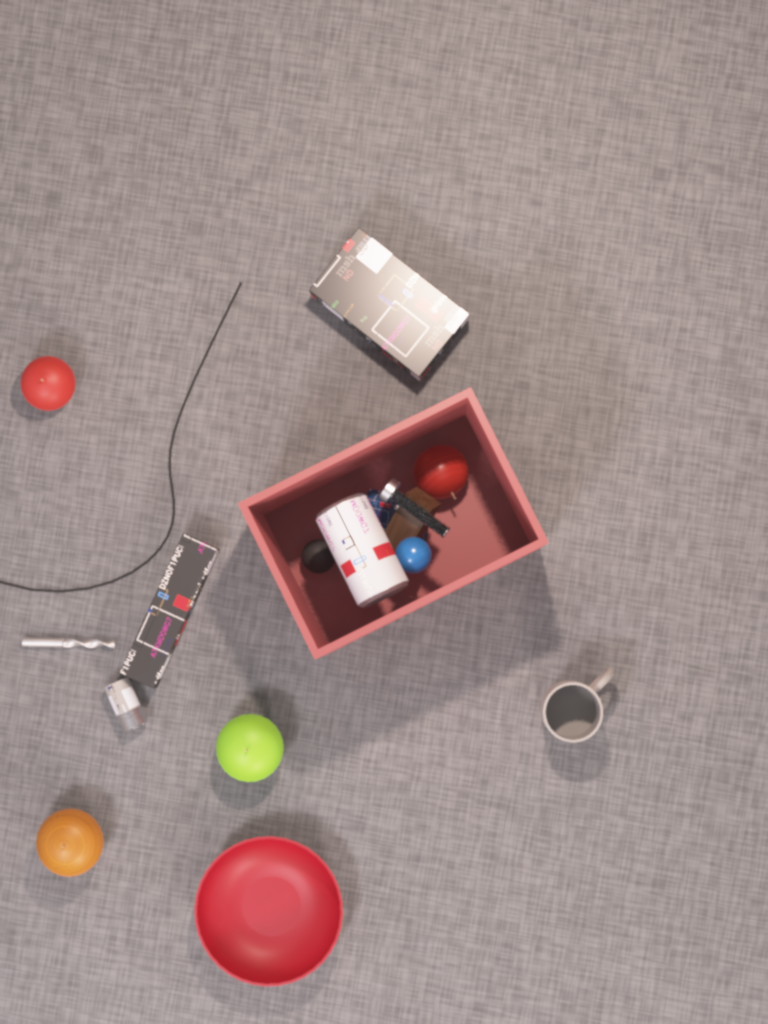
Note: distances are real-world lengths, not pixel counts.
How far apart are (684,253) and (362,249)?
1.335ft

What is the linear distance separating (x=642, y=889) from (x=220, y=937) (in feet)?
1.72

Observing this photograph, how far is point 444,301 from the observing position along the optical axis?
8.587 feet

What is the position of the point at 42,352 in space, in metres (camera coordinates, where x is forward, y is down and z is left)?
(2.693, -0.201, 0.431)

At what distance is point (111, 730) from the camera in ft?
8.76

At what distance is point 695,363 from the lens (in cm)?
266.9

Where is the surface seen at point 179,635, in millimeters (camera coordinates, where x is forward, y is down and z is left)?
(2653, 154, 254)

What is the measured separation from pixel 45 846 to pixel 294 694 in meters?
0.36

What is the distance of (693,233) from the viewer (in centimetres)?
267.6

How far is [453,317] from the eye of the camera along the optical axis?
261.6cm

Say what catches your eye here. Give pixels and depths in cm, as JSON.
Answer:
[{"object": "battery", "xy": [125, 704], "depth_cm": 263.7}, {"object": "ball", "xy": [317, 556], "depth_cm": 262.6}]

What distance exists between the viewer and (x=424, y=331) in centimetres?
261.6

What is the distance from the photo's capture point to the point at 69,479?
8.809 feet

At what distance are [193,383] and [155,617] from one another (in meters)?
0.30

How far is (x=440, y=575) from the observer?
266.3 cm
